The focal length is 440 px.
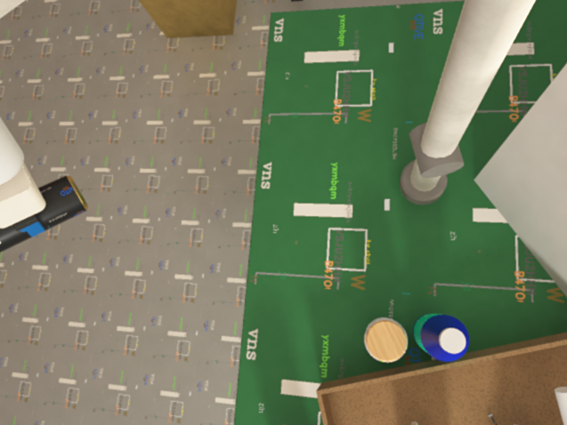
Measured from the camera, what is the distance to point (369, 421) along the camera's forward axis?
71.7 cm

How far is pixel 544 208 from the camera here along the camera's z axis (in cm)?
60.1

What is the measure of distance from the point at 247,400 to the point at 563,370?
513 mm

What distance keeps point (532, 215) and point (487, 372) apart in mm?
260

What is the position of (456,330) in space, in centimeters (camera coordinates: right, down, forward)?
(21.5, 14.7, 54.6)

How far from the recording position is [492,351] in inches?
26.26

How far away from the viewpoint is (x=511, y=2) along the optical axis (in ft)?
0.942

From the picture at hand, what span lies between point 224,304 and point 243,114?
752mm

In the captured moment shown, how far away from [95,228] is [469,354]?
5.002ft

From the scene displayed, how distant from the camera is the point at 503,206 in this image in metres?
0.722

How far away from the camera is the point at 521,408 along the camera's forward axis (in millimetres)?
680

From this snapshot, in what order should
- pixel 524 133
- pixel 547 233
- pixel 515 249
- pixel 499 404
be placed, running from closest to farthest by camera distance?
pixel 524 133 < pixel 547 233 < pixel 499 404 < pixel 515 249

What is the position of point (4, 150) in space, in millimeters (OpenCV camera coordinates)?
(-286, -63, 449)

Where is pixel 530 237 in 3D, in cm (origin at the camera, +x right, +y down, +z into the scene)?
(39.3, 4.0, 69.8)

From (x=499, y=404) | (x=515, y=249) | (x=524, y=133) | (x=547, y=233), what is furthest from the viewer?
(x=515, y=249)

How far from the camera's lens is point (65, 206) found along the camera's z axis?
1.831ft

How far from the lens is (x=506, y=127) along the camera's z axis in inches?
30.64

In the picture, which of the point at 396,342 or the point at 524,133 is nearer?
the point at 524,133

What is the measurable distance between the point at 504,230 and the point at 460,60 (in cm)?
46.5

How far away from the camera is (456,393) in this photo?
0.701m

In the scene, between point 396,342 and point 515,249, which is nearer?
point 396,342

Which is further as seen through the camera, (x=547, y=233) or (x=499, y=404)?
(x=499, y=404)

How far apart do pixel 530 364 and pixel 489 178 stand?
0.302 meters
